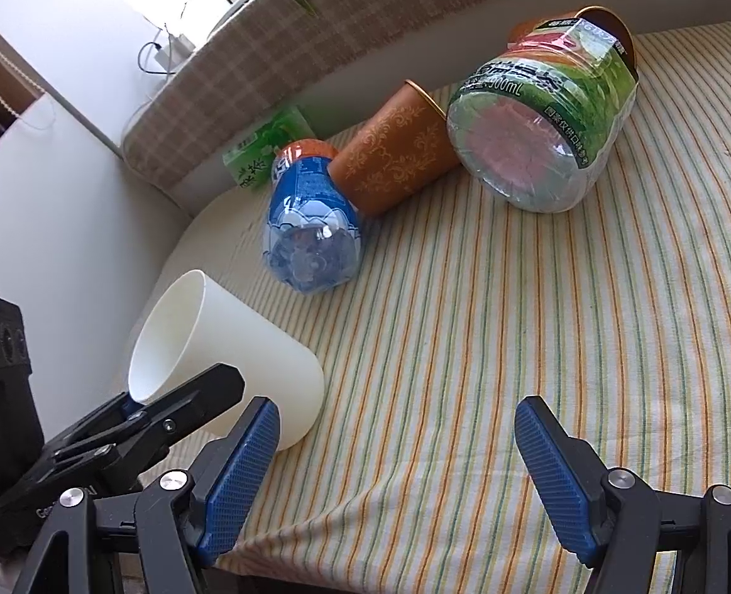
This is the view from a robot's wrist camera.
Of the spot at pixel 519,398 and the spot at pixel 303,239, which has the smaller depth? The spot at pixel 519,398.
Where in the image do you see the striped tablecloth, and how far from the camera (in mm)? 625,322, 137 mm
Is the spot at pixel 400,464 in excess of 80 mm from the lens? Yes.
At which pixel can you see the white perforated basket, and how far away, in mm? I can't tell, because I don't see any white perforated basket.
